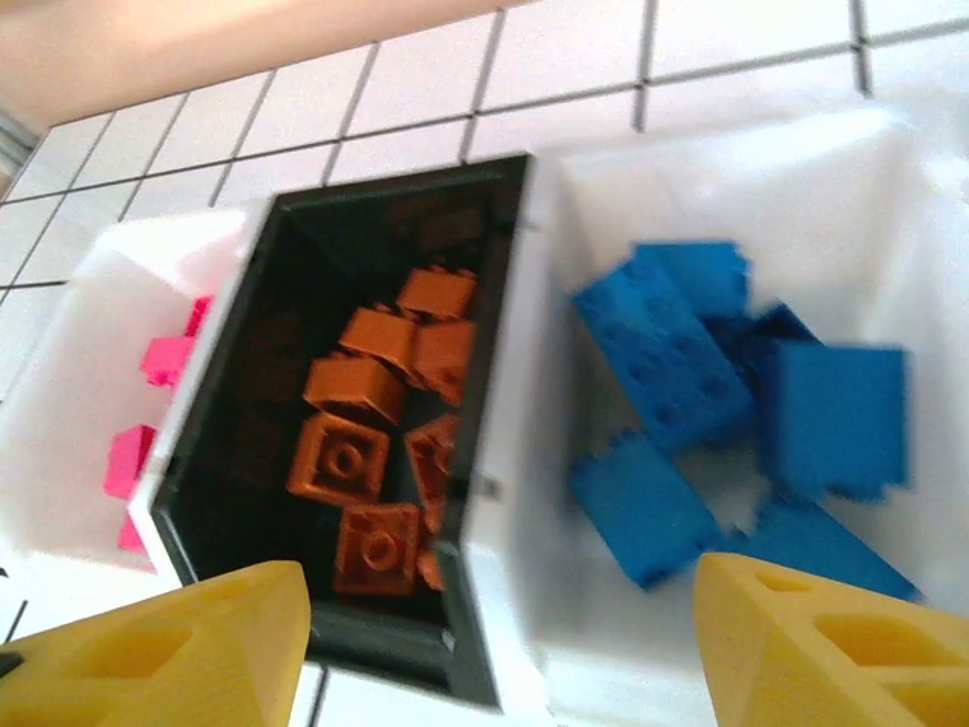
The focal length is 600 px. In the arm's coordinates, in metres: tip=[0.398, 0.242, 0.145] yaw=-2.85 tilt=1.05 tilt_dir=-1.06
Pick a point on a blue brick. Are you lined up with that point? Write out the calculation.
Blue brick: pixel (647, 514)
Where the gripper would land if it went straight down: (614, 650)
Offset right in the picture: about 0.014 m
Offset up in the picture: about 0.039 m
Picture right, in the arm's axes = (cos(yaw), sin(yaw)) = (cos(-2.85), sin(-2.85)) = (-0.958, -0.287)
Picture up, in the arm's axes = (-sin(yaw), cos(yaw)) = (0.287, -0.958)
Move = offset right * picture right + offset up * picture up = 0.014 * (-0.958, -0.287) + 0.039 * (0.287, -0.958) = (-0.002, -0.041) m
Target = tip + move = (0.398, 0.242) + (-0.002, -0.041) = (0.396, 0.201) m
Distance to move = sqrt((-0.002)^2 + (-0.041)^2) = 0.041 m
Lined up (within 0.02 m)? 0.041 >= 0.02, so no
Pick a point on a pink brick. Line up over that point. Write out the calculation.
Pink brick: pixel (132, 446)
Where the gripper would land if it went straight down: (614, 650)
Offset right in the picture: about -0.225 m
Offset up in the picture: about 0.103 m
Picture right, in the arm's axes = (cos(yaw), sin(yaw)) = (cos(-2.85), sin(-2.85)) = (-0.958, -0.287)
Picture up, in the arm's axes = (-sin(yaw), cos(yaw)) = (0.287, -0.958)
Move = offset right * picture right + offset up * picture up = -0.225 * (-0.958, -0.287) + 0.103 * (0.287, -0.958) = (0.245, -0.034) m
Target = tip + move = (0.398, 0.242) + (0.245, -0.034) = (0.643, 0.208) m
Distance to move = sqrt(0.245^2 + (-0.034)^2) = 0.247 m
Lined up before the move (within 0.02 m)? 0.247 >= 0.02, so no
